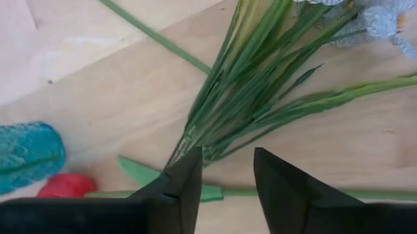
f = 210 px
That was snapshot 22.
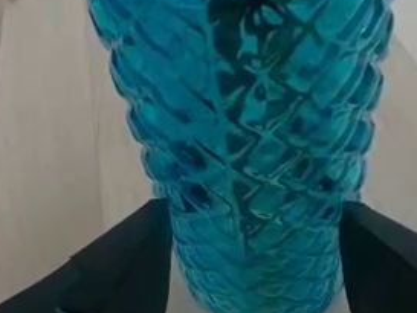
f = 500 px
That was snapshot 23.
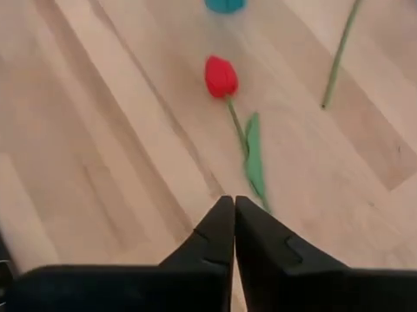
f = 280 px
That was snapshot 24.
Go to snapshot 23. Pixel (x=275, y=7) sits 6.9cm from the camera.
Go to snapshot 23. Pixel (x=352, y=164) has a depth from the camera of 10.2cm.
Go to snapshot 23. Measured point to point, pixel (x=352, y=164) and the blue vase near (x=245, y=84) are 3.6cm apart.
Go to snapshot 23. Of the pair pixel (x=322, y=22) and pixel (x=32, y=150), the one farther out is pixel (x=32, y=150).
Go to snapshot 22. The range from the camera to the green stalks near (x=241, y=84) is 13.7cm.
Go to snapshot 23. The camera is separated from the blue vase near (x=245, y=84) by 7.7cm.
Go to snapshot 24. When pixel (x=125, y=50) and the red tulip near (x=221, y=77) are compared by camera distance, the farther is pixel (x=125, y=50).
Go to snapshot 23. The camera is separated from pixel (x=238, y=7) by 6.8cm.
